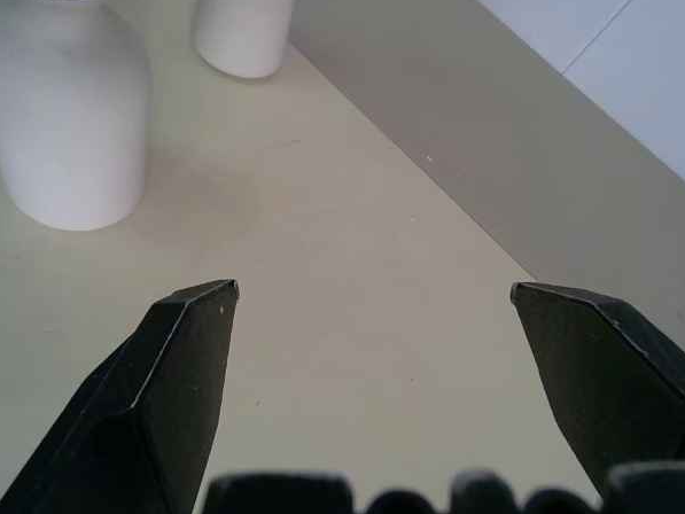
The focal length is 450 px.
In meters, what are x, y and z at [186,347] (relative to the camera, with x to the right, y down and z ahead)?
(-0.025, 0.015, 0.073)

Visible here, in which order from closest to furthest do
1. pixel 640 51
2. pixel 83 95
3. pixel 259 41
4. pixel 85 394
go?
pixel 85 394 < pixel 83 95 < pixel 259 41 < pixel 640 51

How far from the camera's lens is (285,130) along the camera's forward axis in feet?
1.344

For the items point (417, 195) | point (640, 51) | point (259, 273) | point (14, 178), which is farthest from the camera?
point (640, 51)

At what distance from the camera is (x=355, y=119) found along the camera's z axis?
46.4 cm

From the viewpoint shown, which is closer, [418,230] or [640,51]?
[418,230]

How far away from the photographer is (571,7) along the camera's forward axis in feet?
2.074

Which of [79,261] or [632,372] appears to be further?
[79,261]

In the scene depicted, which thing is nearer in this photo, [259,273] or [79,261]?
[79,261]

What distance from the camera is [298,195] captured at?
37.5 cm

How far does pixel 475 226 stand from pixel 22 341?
385 mm

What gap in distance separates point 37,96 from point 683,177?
0.785 meters

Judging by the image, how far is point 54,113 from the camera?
0.203 meters

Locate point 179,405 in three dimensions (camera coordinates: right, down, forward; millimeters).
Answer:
(-25, 23, 70)

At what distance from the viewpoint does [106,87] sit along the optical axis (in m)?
0.204

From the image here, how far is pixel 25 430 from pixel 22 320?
58 mm

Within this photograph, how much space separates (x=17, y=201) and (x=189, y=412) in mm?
259

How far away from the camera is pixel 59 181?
0.238 meters

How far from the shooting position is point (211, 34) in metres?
0.366

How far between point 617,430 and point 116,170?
0.849 ft

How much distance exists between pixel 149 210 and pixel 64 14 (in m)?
0.145

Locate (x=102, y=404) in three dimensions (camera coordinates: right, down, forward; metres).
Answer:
(-0.031, 0.019, 0.059)

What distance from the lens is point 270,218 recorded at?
34.9 centimetres
